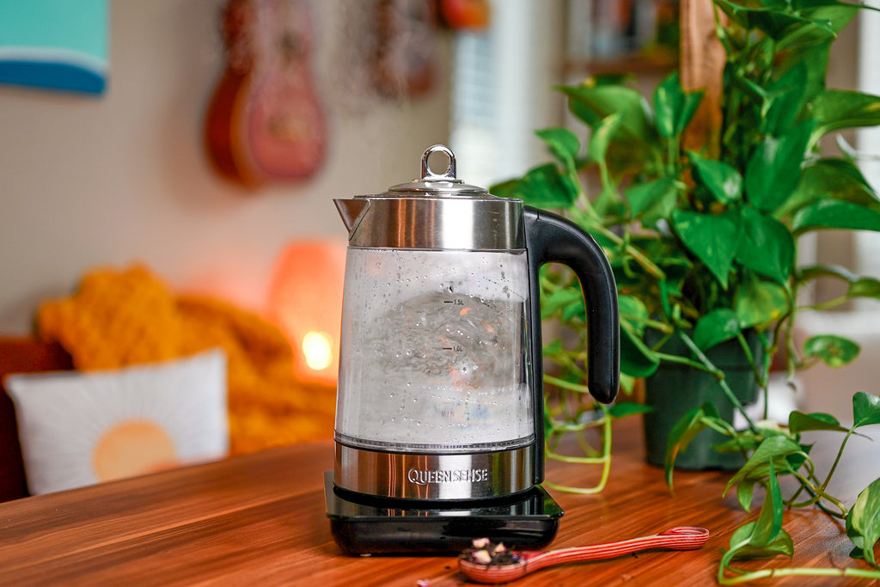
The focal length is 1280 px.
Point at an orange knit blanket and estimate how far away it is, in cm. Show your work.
Pixel: (190, 330)
Edges: (47, 301), (333, 417)
Span in pixels = sqrt((333 - 47)**2 + (417 - 301)**2) = 309 px
Real span ~ 52.8 cm
Distance from the camera = focal length * real span / span in pixels = 1280 * 52.8 / 309 = 218.7 cm
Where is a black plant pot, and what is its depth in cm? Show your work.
Pixel: (693, 394)
Edges: (660, 465), (749, 333)
Span in pixels = sqrt((749 - 660)**2 + (465 - 333)**2) = 159 px
Real span ~ 15.5 cm
Distance from the camera = focal length * real span / span in pixels = 1280 * 15.5 / 159 = 124.8 cm
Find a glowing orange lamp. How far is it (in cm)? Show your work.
Pixel: (310, 304)
Edges: (307, 241), (314, 382)
Span in pixels = sqrt((314 - 307)**2 + (382 - 241)**2) = 141 px
Real span ~ 28.1 cm
Distance from the camera = focal length * real span / span in pixels = 1280 * 28.1 / 141 = 255.1 cm
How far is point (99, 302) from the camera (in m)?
2.080
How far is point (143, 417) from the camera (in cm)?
193.0
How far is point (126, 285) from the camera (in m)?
2.167
